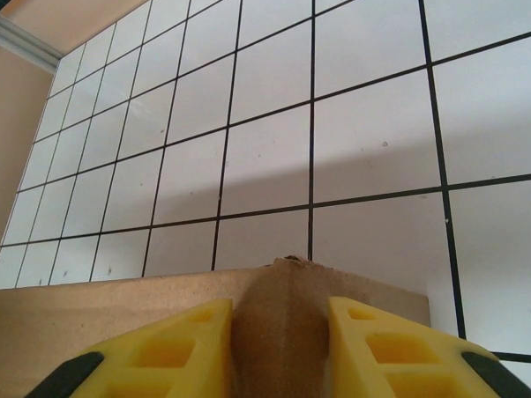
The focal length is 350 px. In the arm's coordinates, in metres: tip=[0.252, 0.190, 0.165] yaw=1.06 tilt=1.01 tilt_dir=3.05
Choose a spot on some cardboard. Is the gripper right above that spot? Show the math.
Cardboard: at (42, 325)
Spot straight below the gripper: (280, 318)
Gap right in the picture ≈ -0.112 m
Gap up in the picture ≈ 0.001 m
Picture right, in the arm's axes = (cos(yaw), sin(yaw)) = (cos(1.06), sin(1.06)) = (0.489, 0.872)
Picture up, in the arm's axes = (-sin(yaw), cos(yaw)) = (-0.872, 0.489)
Move = gap right × picture right + gap up × picture up = -0.112 × (0.489, 0.872) + 0.001 × (-0.872, 0.489) = (-0.056, -0.097) m
Goal = tip + move = (0.252, 0.190) + (-0.056, -0.097) = (0.196, 0.093) m
Distance to move = √((-0.056)² + (-0.097)²) = 0.112 m
Lined up (within 0.02 m)? 0.112 ≥ 0.02, so no
